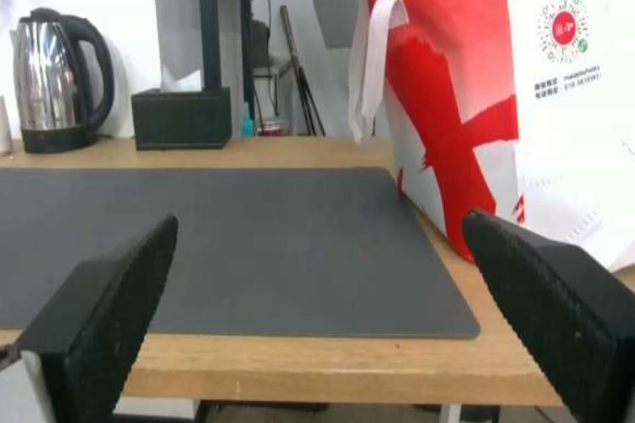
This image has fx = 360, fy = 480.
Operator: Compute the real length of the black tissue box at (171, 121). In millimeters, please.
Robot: 215 mm
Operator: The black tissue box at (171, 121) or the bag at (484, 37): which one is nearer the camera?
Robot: The bag
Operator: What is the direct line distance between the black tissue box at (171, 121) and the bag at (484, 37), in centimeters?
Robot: 65 cm
